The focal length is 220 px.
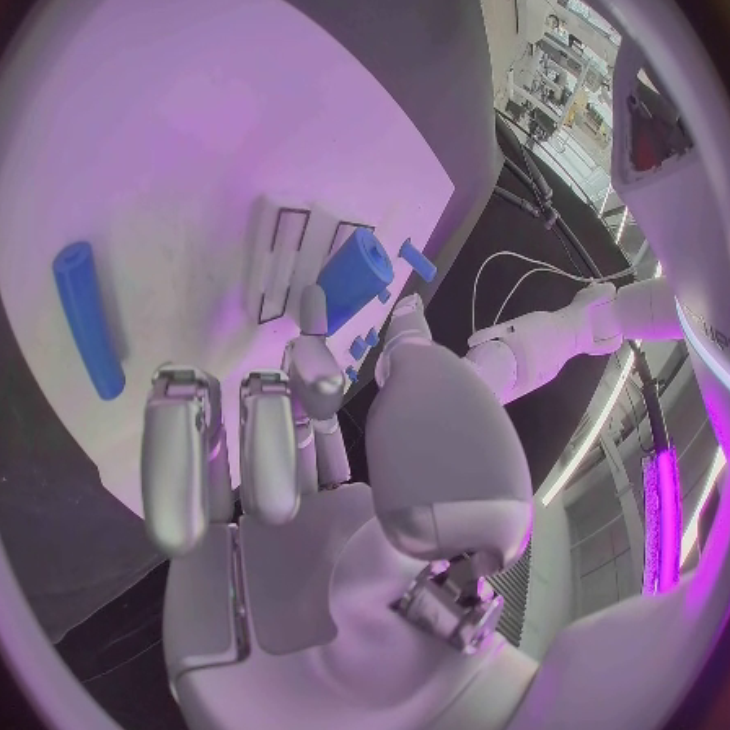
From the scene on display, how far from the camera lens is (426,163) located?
163mm

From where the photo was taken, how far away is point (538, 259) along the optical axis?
55.9 cm

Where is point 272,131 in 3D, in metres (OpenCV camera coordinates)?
(-0.035, -0.074, 0.062)

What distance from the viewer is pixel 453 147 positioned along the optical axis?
18.4 centimetres

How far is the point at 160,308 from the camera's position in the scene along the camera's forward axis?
6.6 centimetres

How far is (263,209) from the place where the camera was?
8.2cm

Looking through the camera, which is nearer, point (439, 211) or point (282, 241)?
point (282, 241)

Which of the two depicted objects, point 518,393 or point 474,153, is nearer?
point 474,153

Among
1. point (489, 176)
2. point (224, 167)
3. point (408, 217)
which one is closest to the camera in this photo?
point (224, 167)

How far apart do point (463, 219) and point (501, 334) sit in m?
0.23

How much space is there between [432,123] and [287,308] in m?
0.17

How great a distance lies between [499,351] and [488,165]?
0.30 m

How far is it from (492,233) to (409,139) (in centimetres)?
65.2

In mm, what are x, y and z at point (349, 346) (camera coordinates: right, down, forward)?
(-20, -19, 284)

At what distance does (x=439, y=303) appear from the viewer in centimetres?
75.3

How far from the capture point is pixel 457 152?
7.72 inches

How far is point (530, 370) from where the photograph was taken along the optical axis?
0.31 meters
